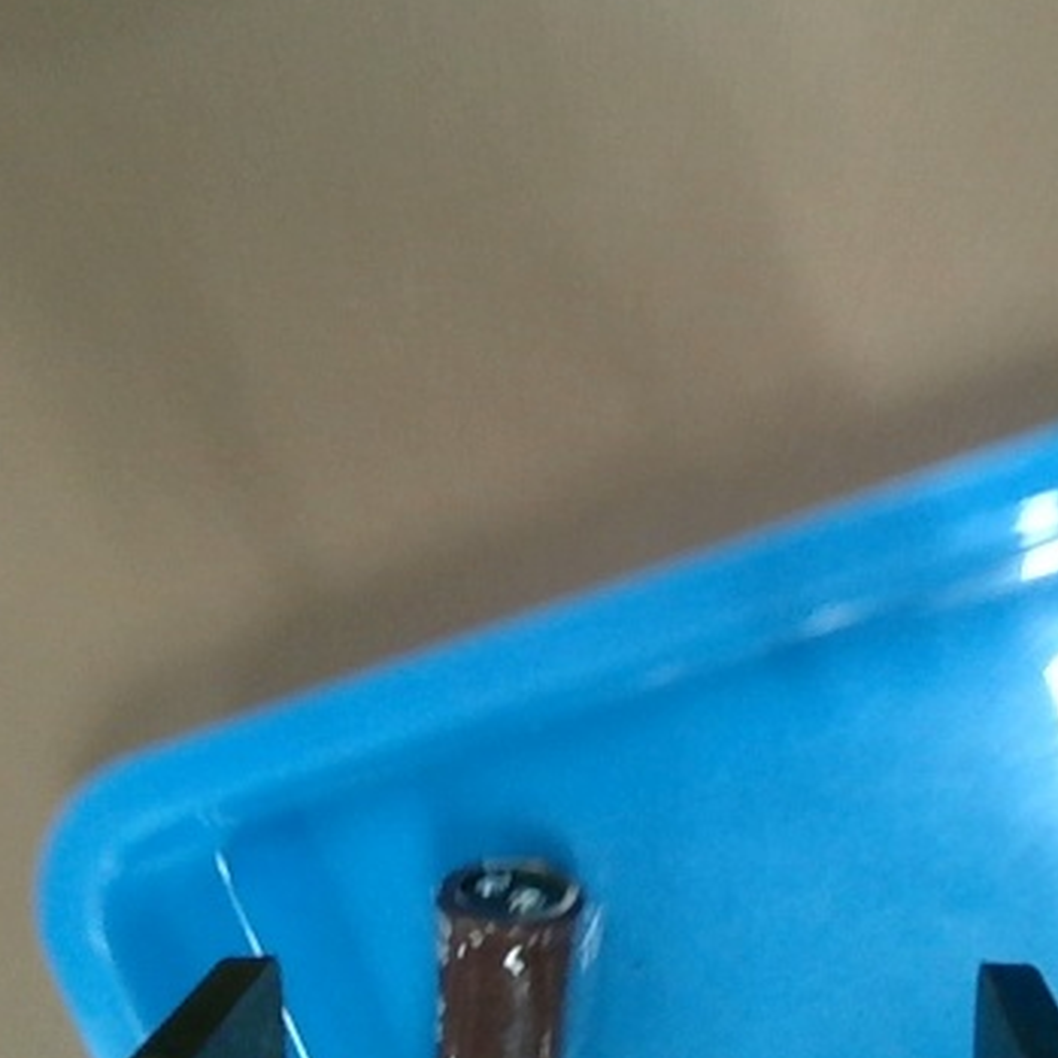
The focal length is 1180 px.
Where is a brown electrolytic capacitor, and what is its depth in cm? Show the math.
Location: (507, 1023)
Edges: (439, 1028), (566, 1032)
Size in pixels = √((566 - 439)² + (1032 - 1028)²) = 127 px
Real size ≈ 2.5 cm
Distance from the camera = focal length × real size / size in pixels = 1180 × 2.5 / 127 = 23.2 cm
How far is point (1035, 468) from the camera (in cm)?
19.6
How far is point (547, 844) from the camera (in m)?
0.249
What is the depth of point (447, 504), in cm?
24.1
